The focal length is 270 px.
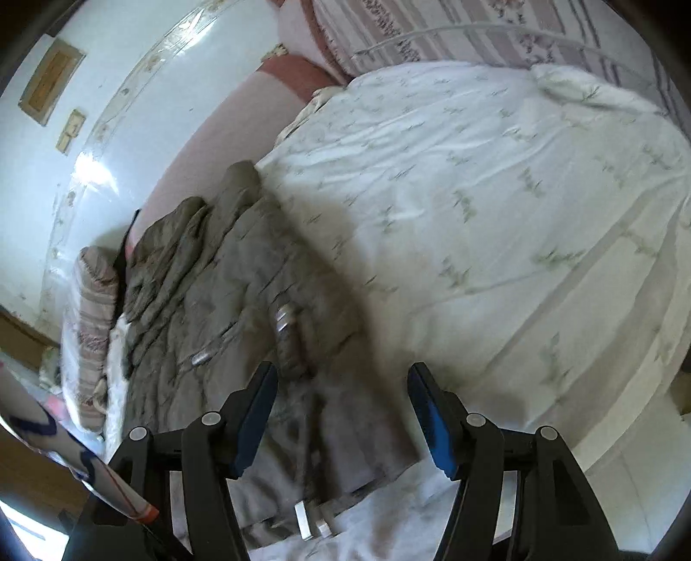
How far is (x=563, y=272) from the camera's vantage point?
90mm

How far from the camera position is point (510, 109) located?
0.154m

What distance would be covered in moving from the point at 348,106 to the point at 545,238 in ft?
1.449

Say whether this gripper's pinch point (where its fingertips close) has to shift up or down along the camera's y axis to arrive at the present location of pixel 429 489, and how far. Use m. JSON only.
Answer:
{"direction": "down", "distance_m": 0.045}

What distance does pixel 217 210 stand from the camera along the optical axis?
36.0 cm

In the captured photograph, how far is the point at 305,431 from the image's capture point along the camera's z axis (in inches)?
4.36

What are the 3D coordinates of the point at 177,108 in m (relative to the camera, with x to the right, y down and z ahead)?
(-0.561, -0.649, 0.606)

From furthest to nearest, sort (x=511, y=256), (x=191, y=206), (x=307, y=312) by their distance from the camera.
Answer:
(x=191, y=206)
(x=307, y=312)
(x=511, y=256)

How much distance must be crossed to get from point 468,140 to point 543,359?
17.8 cm

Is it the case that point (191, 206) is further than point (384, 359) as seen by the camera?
Yes

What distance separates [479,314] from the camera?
0.366 ft

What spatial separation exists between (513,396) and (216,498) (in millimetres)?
106

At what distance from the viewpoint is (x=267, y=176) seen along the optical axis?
0.432m

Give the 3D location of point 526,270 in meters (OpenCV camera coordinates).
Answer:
(0.089, -0.012, 0.104)

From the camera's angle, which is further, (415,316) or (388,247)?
(388,247)

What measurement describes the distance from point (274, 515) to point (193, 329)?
0.231m

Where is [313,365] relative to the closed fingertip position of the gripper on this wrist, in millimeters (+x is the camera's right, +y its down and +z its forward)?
(-15, -2, 0)

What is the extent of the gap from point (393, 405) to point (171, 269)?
388 millimetres

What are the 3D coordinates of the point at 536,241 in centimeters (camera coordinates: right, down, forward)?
(9.9, -2.8, 10.5)

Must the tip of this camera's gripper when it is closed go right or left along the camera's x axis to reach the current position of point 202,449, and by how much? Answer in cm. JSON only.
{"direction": "left", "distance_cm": 3.9}

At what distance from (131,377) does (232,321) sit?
16.79 inches

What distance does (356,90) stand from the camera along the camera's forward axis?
16.54 inches

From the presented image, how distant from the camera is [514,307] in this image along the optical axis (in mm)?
101

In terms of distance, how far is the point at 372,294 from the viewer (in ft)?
0.525

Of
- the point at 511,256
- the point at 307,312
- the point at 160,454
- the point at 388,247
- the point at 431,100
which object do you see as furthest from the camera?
the point at 431,100

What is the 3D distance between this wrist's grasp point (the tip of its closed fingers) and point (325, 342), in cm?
1.6

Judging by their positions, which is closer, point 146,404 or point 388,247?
point 388,247
